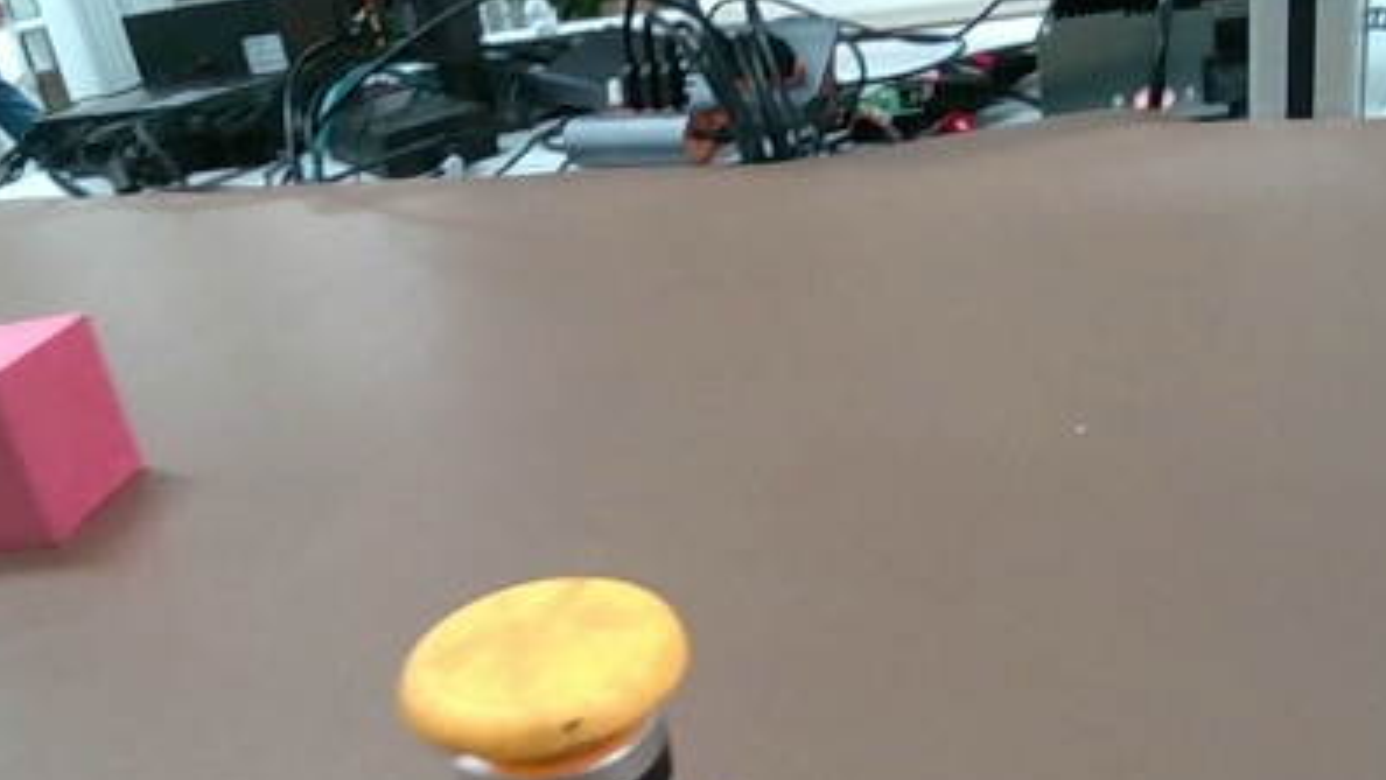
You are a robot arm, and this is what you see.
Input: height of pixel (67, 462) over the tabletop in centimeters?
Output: 2.2 cm
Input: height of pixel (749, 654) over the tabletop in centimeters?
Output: 0.0 cm
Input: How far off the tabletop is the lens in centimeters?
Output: 16.6 cm
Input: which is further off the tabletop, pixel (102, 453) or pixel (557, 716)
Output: pixel (557, 716)
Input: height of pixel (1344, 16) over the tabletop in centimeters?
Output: 5.8 cm
